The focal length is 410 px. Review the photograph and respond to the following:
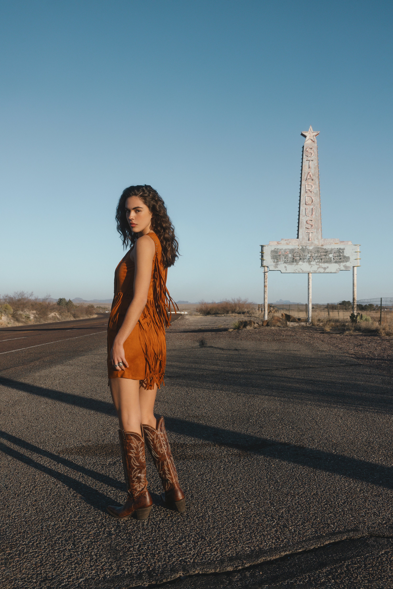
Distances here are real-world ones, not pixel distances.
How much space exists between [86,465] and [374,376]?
5563 mm

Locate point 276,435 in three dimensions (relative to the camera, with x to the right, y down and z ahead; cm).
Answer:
(77, 136, 395)

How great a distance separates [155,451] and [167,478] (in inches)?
6.9

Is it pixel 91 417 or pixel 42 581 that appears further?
pixel 91 417

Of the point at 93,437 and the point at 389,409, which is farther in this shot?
the point at 389,409

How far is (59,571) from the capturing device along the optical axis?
6.31 feet

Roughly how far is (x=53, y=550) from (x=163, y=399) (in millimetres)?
3457

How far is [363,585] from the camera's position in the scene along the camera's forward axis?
179 cm

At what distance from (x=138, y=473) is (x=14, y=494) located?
977mm

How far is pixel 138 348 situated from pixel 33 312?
34.9 meters

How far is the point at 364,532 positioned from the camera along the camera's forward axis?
2.22 m

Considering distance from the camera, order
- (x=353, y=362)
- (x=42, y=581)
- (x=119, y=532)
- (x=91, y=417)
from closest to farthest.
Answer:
(x=42, y=581) → (x=119, y=532) → (x=91, y=417) → (x=353, y=362)

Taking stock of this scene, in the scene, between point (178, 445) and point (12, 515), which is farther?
point (178, 445)

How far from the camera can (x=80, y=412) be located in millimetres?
4867

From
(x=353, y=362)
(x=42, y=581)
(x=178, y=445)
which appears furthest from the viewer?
(x=353, y=362)

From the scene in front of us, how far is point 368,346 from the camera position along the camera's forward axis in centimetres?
1201

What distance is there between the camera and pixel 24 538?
221 centimetres

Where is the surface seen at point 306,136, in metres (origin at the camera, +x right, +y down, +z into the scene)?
(5.70, -8.20, 21.30)

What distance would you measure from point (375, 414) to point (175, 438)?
238 cm

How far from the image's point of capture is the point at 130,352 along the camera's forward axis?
7.80 ft

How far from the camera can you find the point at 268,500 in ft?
8.59

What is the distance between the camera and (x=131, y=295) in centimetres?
244

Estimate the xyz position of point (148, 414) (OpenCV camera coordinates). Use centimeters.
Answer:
(-30, 75, 258)
